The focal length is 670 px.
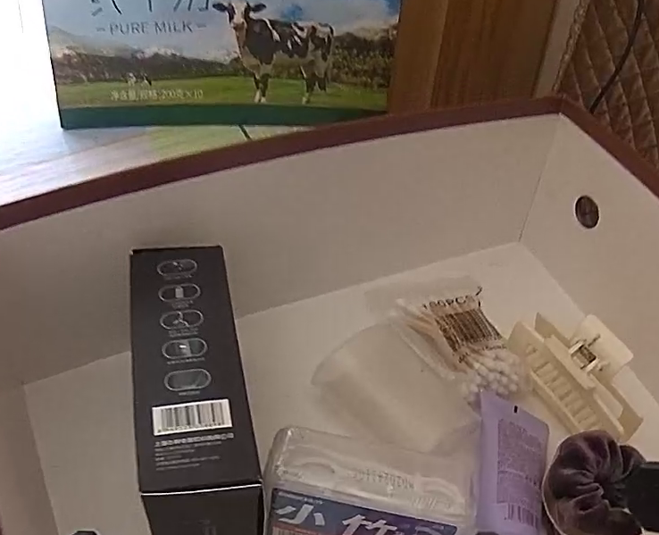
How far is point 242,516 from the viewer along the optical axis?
23.8 centimetres

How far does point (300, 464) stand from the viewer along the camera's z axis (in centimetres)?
25.7

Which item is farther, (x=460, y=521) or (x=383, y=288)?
(x=383, y=288)

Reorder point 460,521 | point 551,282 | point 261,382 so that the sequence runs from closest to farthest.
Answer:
1. point 460,521
2. point 261,382
3. point 551,282

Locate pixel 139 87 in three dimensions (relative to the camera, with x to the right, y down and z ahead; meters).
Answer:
(-0.152, -0.152, 0.520)

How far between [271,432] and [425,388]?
0.270 feet

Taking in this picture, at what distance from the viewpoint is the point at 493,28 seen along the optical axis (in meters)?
0.83

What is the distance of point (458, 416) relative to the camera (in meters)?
0.32

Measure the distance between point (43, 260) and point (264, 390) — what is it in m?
0.14

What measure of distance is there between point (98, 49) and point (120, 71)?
27 mm

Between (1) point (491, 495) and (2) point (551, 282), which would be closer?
(1) point (491, 495)

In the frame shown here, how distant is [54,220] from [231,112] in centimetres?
28.4

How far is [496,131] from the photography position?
0.38 metres

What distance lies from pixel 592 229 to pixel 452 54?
0.50 meters

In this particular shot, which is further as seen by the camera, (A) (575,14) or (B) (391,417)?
(A) (575,14)

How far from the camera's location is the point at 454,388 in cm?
33.6

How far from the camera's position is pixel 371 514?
0.25 meters

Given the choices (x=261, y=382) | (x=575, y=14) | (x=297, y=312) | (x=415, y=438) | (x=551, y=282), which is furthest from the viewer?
(x=575, y=14)

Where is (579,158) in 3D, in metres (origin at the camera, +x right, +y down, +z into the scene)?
(0.154, -0.071, 0.389)

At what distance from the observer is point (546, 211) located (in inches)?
16.90

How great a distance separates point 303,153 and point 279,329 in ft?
0.36

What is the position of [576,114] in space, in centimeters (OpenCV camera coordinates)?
(14.9, -9.7, 38.0)

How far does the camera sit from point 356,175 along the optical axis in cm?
35.3
